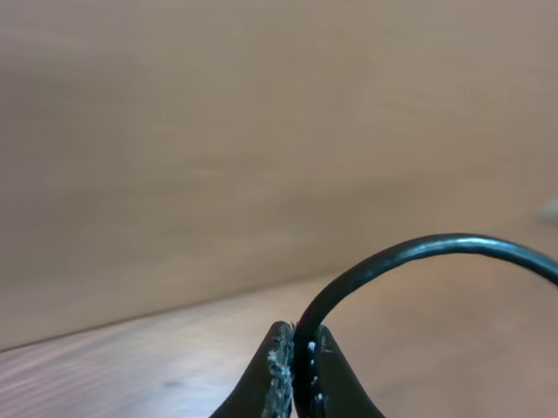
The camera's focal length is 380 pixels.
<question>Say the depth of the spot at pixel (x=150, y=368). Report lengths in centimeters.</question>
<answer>39 centimeters</answer>
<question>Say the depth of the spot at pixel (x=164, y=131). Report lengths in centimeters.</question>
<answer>23 centimeters</answer>
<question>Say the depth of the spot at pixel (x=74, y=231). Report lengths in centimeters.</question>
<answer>27 centimeters</answer>
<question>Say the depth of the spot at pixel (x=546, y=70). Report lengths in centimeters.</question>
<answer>30 centimeters</answer>
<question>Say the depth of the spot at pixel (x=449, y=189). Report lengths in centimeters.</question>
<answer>43 centimeters</answer>
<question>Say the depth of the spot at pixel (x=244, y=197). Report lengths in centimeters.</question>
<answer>31 centimeters</answer>
